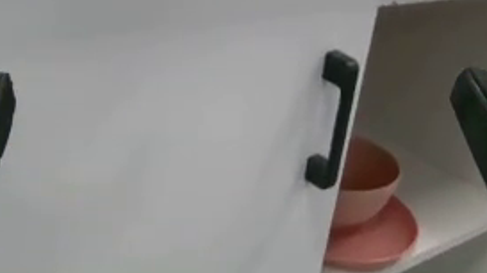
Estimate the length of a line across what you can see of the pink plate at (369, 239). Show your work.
Actual size ≈ 5.1 cm
Opposite edges: (361, 225), (383, 264)
Size in the image = √((383 - 361)² + (264 - 225)²) = 45 px
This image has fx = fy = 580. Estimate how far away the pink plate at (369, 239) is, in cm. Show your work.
Depth = focal length · actual size / size in the image = 580 · 5.1 / 45 = 65.7 cm
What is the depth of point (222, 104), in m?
0.36
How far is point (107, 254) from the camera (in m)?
0.35
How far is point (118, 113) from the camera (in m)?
0.32
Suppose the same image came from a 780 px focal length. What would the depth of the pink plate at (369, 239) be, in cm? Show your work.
Depth = focal length · actual size / size in the image = 780 · 5.1 / 45 = 88.4 cm
